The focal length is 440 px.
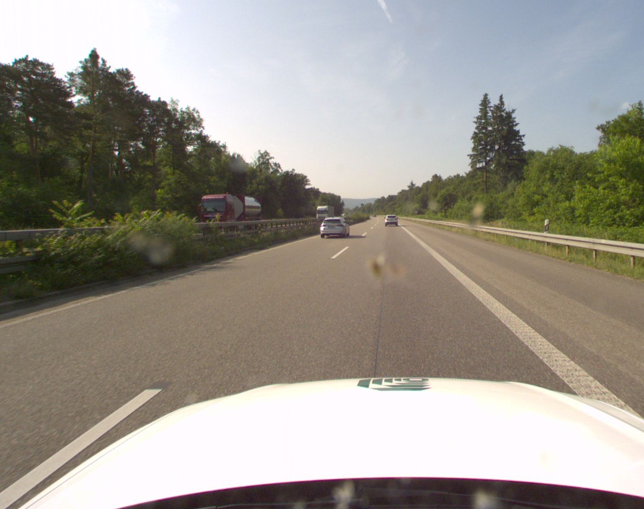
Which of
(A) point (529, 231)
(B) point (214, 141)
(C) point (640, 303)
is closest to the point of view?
(C) point (640, 303)

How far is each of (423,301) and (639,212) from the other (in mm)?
14884

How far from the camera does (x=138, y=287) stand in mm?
11130

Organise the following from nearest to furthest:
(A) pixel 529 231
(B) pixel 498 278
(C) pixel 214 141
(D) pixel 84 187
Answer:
1. (B) pixel 498 278
2. (A) pixel 529 231
3. (D) pixel 84 187
4. (C) pixel 214 141

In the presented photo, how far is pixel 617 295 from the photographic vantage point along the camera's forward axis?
747cm

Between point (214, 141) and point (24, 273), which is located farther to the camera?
point (214, 141)

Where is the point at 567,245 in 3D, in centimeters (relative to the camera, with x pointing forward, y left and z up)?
(1369, -832, 28)

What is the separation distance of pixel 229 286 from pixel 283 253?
860 centimetres

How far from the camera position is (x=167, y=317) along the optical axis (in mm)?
7487

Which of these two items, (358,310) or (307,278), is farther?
(307,278)

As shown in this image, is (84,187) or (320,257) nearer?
(320,257)

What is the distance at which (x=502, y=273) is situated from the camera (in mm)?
10874

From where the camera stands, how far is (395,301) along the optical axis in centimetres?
778

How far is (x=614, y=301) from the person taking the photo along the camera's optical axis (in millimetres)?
7148

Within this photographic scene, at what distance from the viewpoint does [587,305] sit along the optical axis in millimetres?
6726

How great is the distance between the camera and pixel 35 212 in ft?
148

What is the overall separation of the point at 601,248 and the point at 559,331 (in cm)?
758

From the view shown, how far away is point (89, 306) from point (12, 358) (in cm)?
309

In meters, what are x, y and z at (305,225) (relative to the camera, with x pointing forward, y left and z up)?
(39.68, 1.19, 2.66)

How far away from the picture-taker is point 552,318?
6.07 m

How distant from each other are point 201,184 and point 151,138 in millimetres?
17187

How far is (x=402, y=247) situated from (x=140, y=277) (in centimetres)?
1169

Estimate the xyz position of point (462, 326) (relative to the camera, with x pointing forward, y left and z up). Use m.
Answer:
(5.90, -1.96, -0.98)
